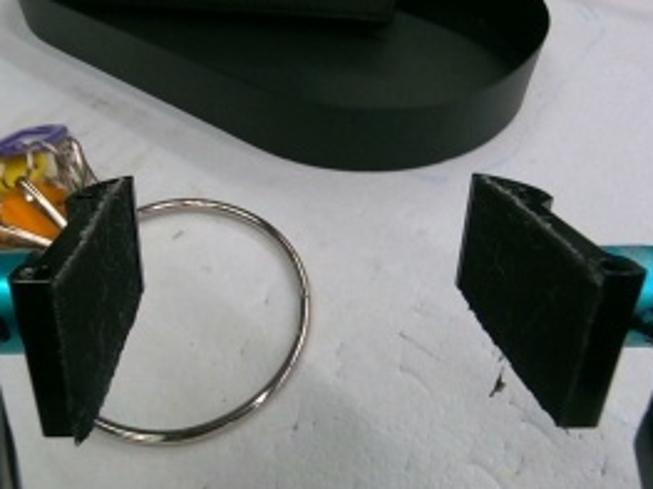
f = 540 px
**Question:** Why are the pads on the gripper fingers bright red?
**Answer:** They aren't red; the pads on the gripper fingers are black.

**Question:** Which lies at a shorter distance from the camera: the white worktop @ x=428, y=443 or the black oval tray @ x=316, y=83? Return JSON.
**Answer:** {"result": "white worktop"}

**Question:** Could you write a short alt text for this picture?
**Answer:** Two black gripper fingers are open above a white surface with a metal ring and a dark tray on it.

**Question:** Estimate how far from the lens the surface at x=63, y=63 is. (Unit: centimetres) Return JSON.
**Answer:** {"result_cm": 25.7}

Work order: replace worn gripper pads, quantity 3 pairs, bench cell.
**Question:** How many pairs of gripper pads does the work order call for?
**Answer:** The work order calls for 3 pairs of gripper pads.

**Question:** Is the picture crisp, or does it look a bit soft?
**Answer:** It looks a bit soft and grainy, though the main shapes are still easy to make out.

